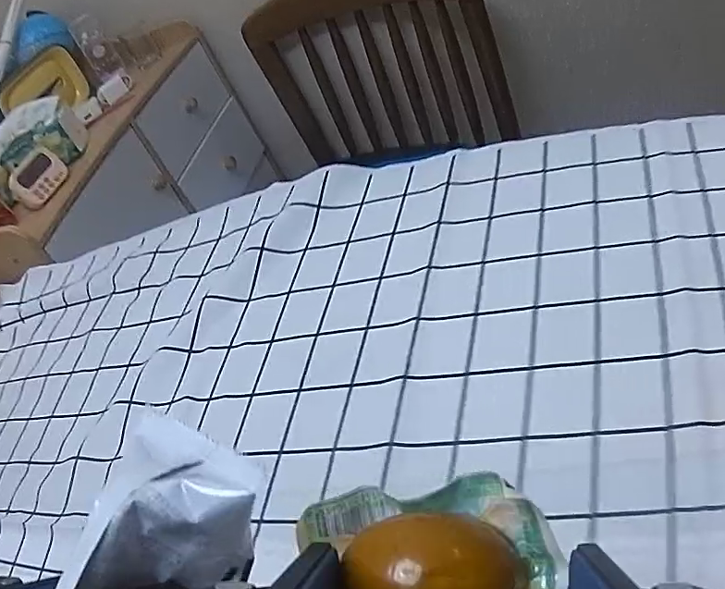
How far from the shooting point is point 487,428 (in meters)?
0.364

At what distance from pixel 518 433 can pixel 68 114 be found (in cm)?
87.8

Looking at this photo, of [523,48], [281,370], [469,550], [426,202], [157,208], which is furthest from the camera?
[523,48]

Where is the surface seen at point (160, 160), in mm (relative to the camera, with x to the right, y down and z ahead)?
(-320, -216, 1045)

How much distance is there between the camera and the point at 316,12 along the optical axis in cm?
111.1

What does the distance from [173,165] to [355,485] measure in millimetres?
826

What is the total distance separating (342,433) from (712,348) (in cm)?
21.9

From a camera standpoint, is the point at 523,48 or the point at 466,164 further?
the point at 523,48

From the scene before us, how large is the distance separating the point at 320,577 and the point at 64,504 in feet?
1.397

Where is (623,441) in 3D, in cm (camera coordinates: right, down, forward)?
(13.1, 7.2, 32.3)

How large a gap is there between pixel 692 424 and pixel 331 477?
201mm

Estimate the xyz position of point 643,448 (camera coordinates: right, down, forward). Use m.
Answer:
(0.138, 0.075, 0.315)

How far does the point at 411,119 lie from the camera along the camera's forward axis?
1.228m

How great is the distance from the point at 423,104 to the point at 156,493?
43.12 inches

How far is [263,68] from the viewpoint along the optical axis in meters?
1.205

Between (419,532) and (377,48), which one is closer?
(419,532)

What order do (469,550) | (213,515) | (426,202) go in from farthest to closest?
1. (426,202)
2. (213,515)
3. (469,550)

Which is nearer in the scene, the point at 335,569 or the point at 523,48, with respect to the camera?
the point at 335,569

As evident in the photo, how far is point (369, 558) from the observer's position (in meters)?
0.131

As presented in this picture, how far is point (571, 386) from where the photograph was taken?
360mm

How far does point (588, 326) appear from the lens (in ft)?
1.260

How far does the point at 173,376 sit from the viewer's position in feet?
1.679

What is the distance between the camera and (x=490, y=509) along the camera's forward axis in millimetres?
144
